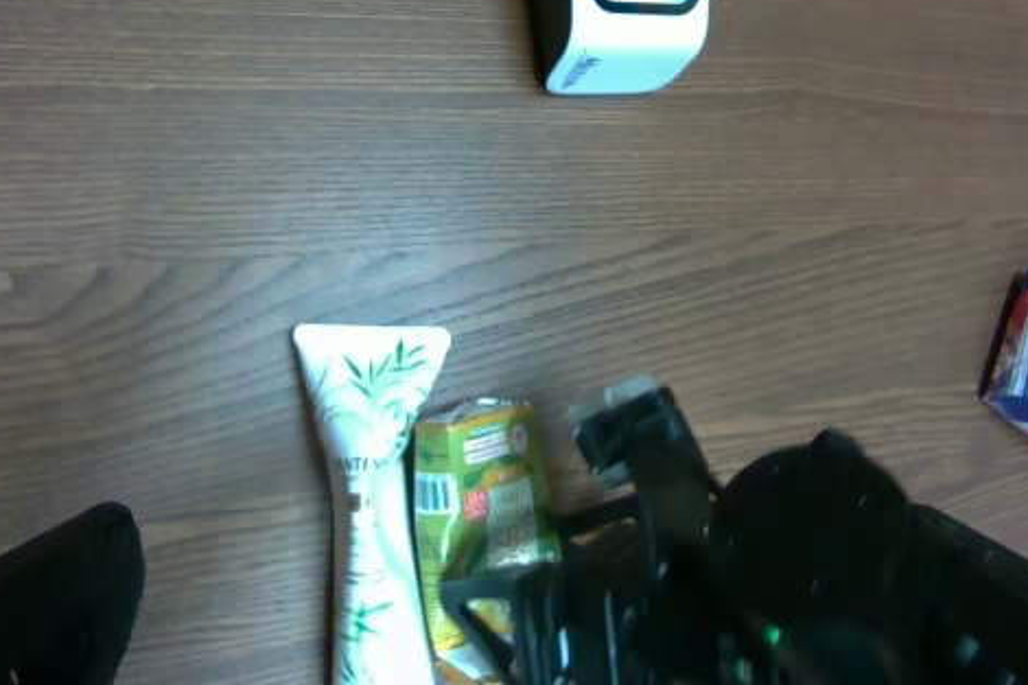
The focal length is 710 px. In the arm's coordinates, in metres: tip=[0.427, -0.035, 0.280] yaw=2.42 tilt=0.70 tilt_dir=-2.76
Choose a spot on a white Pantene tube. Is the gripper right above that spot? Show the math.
White Pantene tube: at (370, 366)
Where the gripper would land: (298, 440)
Gap right in the picture ~ 0.032 m
Gap up in the picture ~ 0.038 m
Picture right, in the arm's axes = (cos(yaw), sin(yaw)) = (cos(2.42), sin(2.42)) = (-0.751, 0.661)
Picture up, in the arm's axes = (-sin(yaw), cos(yaw)) = (-0.661, -0.751)
Move = gap right * picture right + gap up * picture up = 0.032 * (-0.751, 0.661) + 0.038 * (-0.661, -0.751) = (-0.049, -0.007) m
New position = tip + move = (0.427, -0.035) + (-0.049, -0.007) = (0.378, -0.042) m
Distance to move = sqrt((-0.049)**2 + (-0.007)**2) = 0.049 m
Lined up (within 0.02 m)? 0.049 >= 0.02, so no
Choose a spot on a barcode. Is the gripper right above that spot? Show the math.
Barcode: at (434, 484)
Where the gripper would land: (298, 440)
Gap right in the picture ~ 0.065 m
Gap up in the picture ~ -0.020 m
Picture right, in the arm's axes = (cos(yaw), sin(yaw)) = (cos(2.42), sin(2.42)) = (-0.751, 0.661)
Picture up, in the arm's axes = (-sin(yaw), cos(yaw)) = (-0.661, -0.751)
Move = gap right * picture right + gap up * picture up = 0.065 * (-0.751, 0.661) + (-0.020) * (-0.661, -0.751) = (-0.036, 0.058) m
New position = tip + move = (0.427, -0.035) + (-0.036, 0.058) = (0.391, 0.023) m
Distance to move = sqrt((-0.036)**2 + 0.058**2) = 0.068 m
Lined up (within 0.02 m)? 0.068 >= 0.02, so no
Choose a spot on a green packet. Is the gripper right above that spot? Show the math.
Green packet: at (482, 478)
Where the gripper would land: (298, 440)
Gap right in the picture ~ 0.088 m
Gap up in the picture ~ -0.017 m
Picture right, in the arm's axes = (cos(yaw), sin(yaw)) = (cos(2.42), sin(2.42)) = (-0.751, 0.661)
Picture up, in the arm's axes = (-sin(yaw), cos(yaw)) = (-0.661, -0.751)
Move = gap right * picture right + gap up * picture up = 0.088 * (-0.751, 0.661) + (-0.017) * (-0.661, -0.751) = (-0.055, 0.071) m
New position = tip + move = (0.427, -0.035) + (-0.055, 0.071) = (0.372, 0.036) m
Distance to move = sqrt((-0.055)**2 + 0.071**2) = 0.090 m
Lined up (within 0.02 m)? 0.090 >= 0.02, so no
